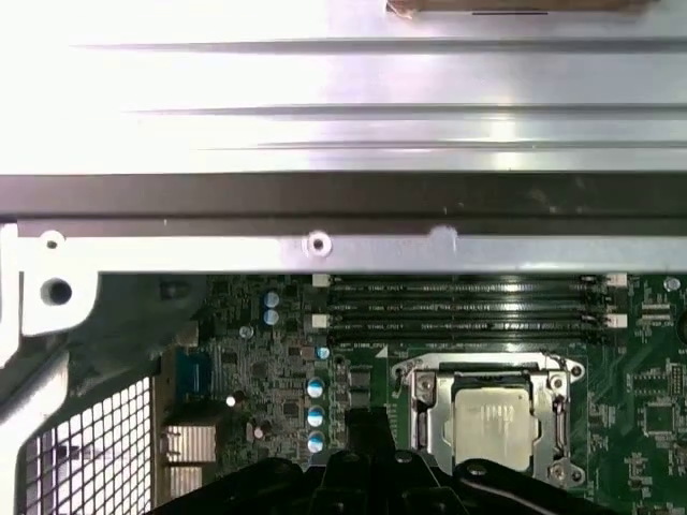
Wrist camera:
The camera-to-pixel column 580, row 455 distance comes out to 22.5 centimetres.
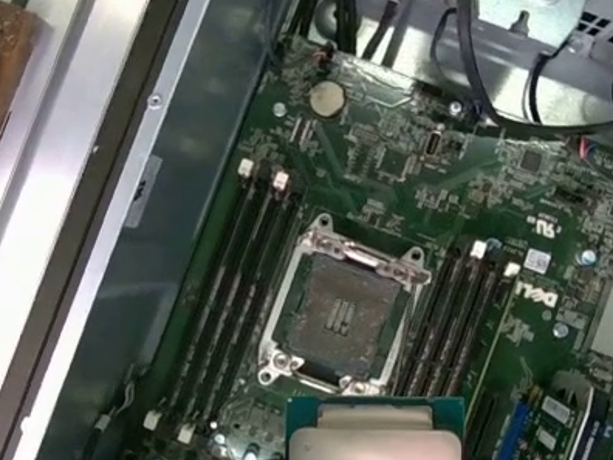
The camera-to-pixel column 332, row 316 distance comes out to 34.7 centimetres.
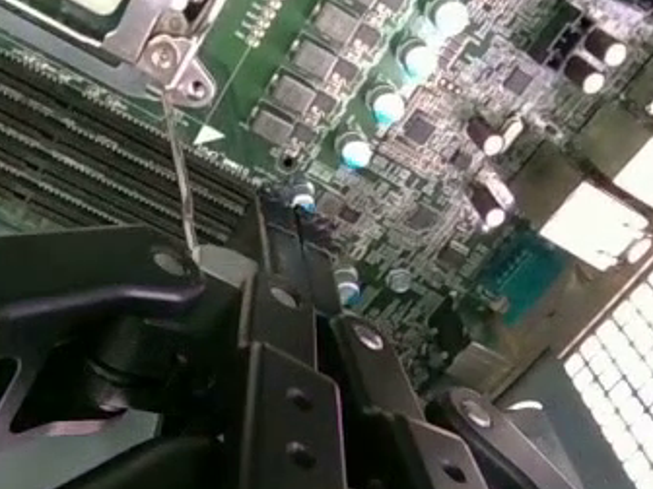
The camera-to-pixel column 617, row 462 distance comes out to 18.5 centimetres.
